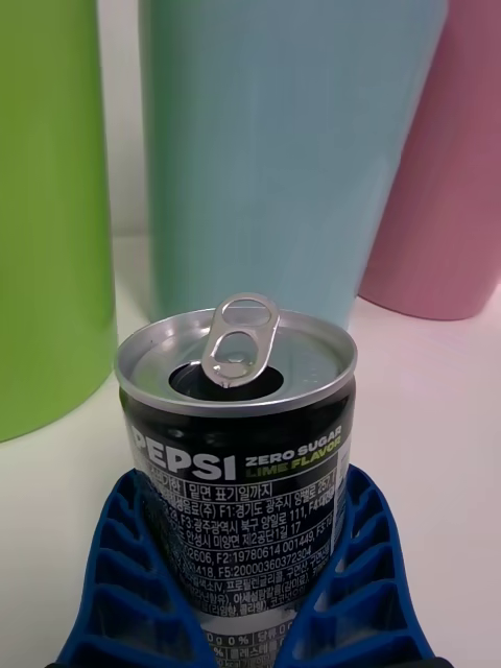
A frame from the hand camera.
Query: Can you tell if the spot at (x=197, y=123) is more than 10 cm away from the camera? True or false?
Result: true
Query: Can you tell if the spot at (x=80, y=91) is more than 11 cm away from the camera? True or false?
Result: true
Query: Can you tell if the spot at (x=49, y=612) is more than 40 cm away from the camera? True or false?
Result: false
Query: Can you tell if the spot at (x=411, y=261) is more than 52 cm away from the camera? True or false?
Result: false
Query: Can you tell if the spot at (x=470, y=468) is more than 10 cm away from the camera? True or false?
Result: true
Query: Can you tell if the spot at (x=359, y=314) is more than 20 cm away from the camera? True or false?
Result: true
